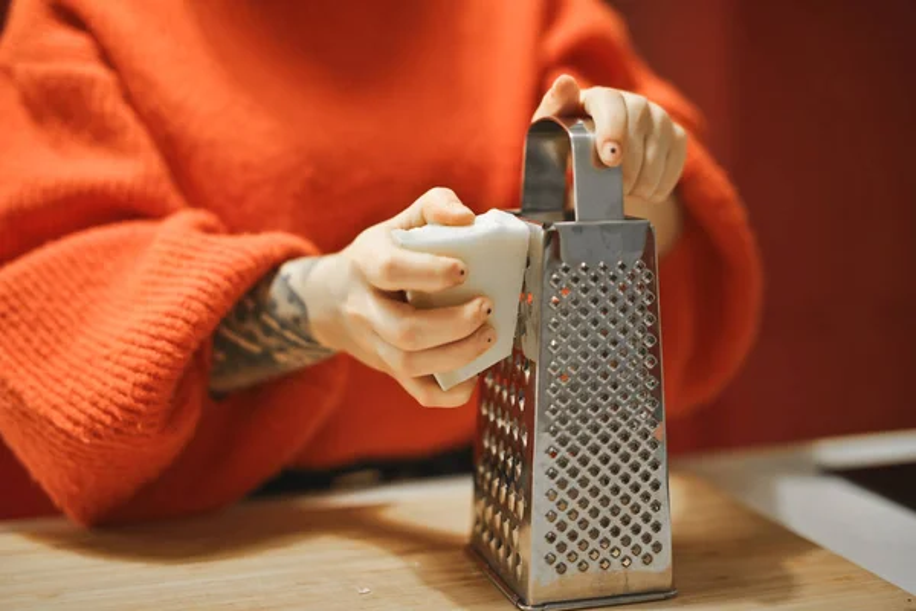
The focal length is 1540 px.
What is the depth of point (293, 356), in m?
0.81
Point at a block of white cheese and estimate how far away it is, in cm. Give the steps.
Location: (484, 277)
Edges: (475, 219), (484, 368)
Size in the image = √((484 − 475)² + (368 − 219)²) = 149 px
Actual size ≈ 6.4 cm
Distance = focal length × actual size / size in the image = 1540 × 6.4 / 149 = 66.1 cm
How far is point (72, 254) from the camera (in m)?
0.79
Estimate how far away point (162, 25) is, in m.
0.86
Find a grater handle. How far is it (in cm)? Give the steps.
Location: (553, 171)
Edges: (530, 127), (611, 219)
Size in the image = √((611 − 530)² + (219 − 127)²) = 123 px
Actual size ≈ 5.8 cm
Distance = focal length × actual size / size in the image = 1540 × 5.8 / 123 = 72.6 cm
